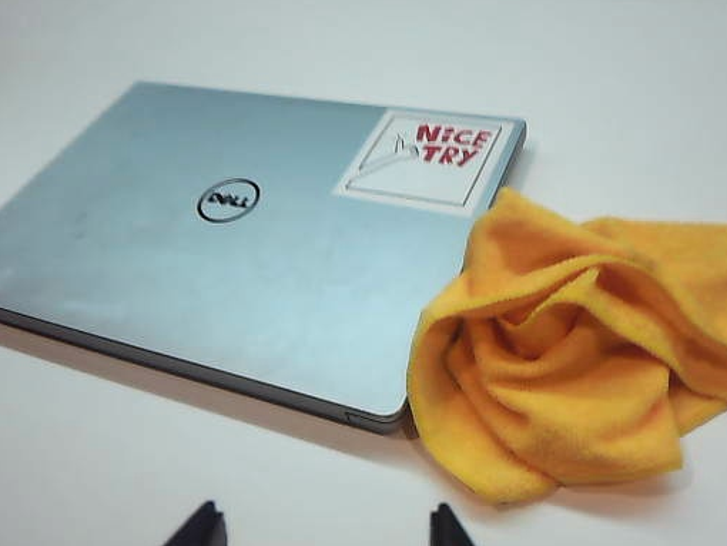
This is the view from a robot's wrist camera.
Question: Depth to the laptop at [213, 243], please. Measure in cm.
Answer: 39 cm.

Question: How far off is point [89, 526] from whoever took this picture in cm?
Answer: 31 cm.

Question: Can you measure the worktop at [143, 464] to point [472, 273] in cm?
Answer: 19 cm.

Question: Measure point [388, 525] to the laptop at [213, 243], straight line. Measure in cm.
Answer: 20 cm.

